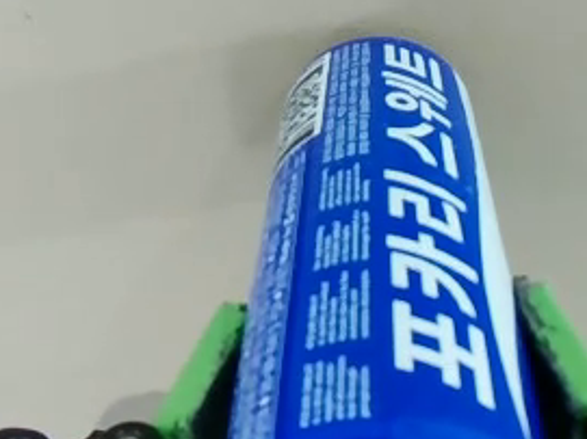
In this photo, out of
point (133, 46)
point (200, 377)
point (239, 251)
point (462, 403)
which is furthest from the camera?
point (239, 251)

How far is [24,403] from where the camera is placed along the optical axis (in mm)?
319

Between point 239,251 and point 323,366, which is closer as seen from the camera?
point 323,366

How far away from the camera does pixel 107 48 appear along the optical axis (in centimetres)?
22.5

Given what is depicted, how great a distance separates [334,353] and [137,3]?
0.142 metres

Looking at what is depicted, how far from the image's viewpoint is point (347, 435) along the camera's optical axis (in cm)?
9.8

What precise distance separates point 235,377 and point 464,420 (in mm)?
44

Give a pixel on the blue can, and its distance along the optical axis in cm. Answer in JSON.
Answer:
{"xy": [377, 275], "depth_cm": 12.2}

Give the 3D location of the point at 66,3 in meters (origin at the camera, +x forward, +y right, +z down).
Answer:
(0.217, -0.069, -0.062)

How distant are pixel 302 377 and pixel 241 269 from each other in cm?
15.9

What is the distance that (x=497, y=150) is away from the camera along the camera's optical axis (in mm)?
233

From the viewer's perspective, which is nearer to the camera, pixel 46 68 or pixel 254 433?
pixel 254 433

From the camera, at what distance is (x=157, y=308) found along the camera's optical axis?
280 mm

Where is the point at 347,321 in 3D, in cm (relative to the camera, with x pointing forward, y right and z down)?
(11.5, 0.8, 1.5)

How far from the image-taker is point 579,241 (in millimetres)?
250

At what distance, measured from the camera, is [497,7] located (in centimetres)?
20.7

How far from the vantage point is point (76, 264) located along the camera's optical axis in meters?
0.272

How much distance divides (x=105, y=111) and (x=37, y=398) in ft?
0.475
